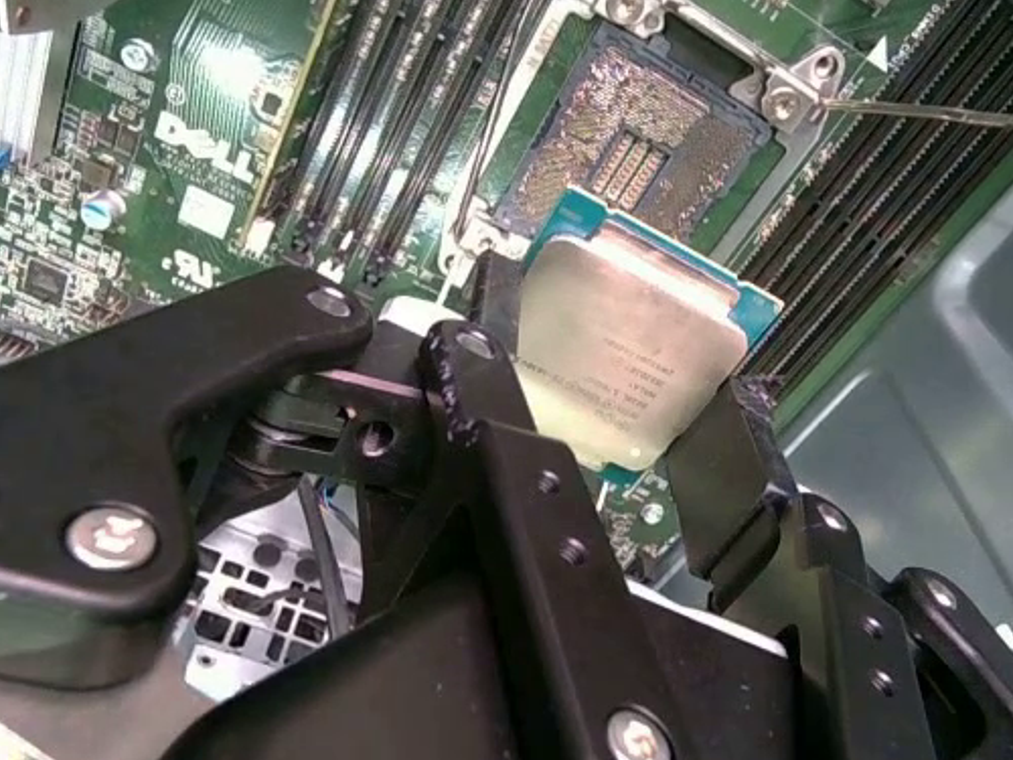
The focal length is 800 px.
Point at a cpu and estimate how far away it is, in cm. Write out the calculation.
Pixel: (631, 349)
Edges: (520, 290), (712, 398)
Size in pixels = sqrt((712 - 520)**2 + (398 - 290)**2) = 220 px
Physical size ~ 4.2 cm
Distance from the camera = focal length * physical size / size in pixels = 800 * 4.2 / 220 = 15.3 cm
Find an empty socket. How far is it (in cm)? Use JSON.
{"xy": [651, 130], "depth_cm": 20.4}
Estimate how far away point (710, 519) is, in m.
0.138
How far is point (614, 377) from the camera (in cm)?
15.0
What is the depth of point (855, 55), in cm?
19.4
